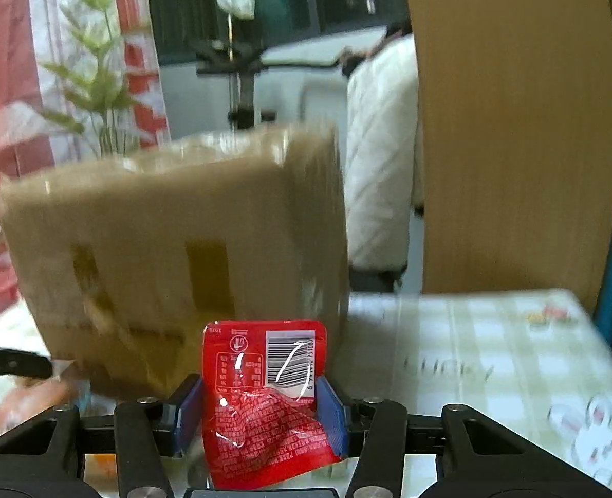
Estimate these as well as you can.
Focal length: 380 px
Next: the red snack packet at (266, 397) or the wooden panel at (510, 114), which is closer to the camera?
The red snack packet

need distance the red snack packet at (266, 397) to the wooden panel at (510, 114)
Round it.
52 centimetres

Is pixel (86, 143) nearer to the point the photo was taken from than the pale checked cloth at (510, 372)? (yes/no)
No

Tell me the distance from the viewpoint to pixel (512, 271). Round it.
54 centimetres

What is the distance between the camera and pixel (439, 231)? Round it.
61 centimetres

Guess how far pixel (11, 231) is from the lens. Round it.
28 centimetres

